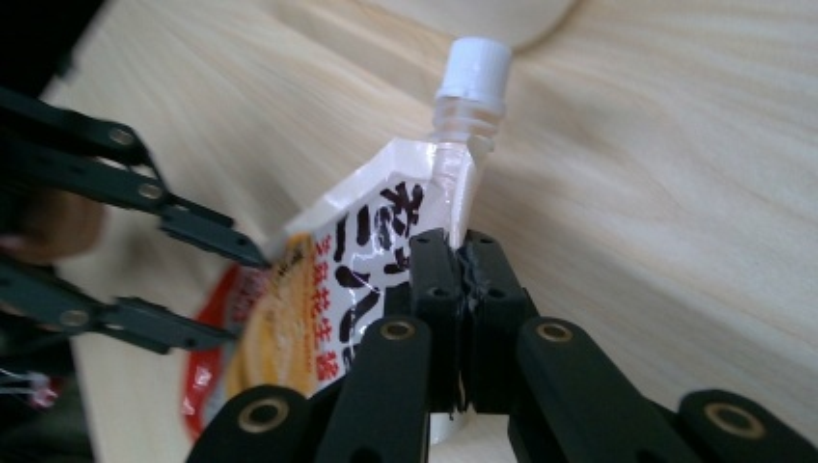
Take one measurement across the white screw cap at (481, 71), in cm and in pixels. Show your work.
True size ~ 1.5 cm
Edges: (448, 65), (507, 77)
Size in pixels = sqrt((507 - 448)**2 + (77 - 65)**2) = 60 px
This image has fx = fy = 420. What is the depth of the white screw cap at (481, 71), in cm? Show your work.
Distance from the camera = focal length * true size / size in pixels = 420 * 1.5 / 60 = 10.5 cm
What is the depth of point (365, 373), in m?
0.06
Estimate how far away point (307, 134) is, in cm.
20.8
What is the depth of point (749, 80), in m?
0.11
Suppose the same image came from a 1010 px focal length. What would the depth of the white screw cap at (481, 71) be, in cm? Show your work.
Distance from the camera = focal length * true size / size in pixels = 1010 * 1.5 / 60 = 25.2 cm
